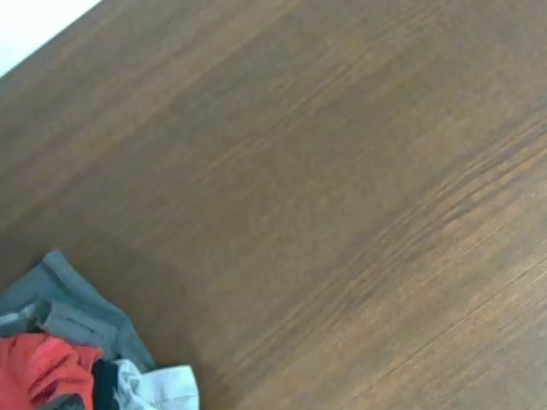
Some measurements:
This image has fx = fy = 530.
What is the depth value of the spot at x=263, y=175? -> 508 millimeters
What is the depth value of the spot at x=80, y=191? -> 559 millimeters
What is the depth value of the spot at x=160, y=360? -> 495 millimeters
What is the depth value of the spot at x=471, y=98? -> 467 millimeters
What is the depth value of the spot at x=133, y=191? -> 542 millimeters
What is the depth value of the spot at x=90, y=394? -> 410 millimeters
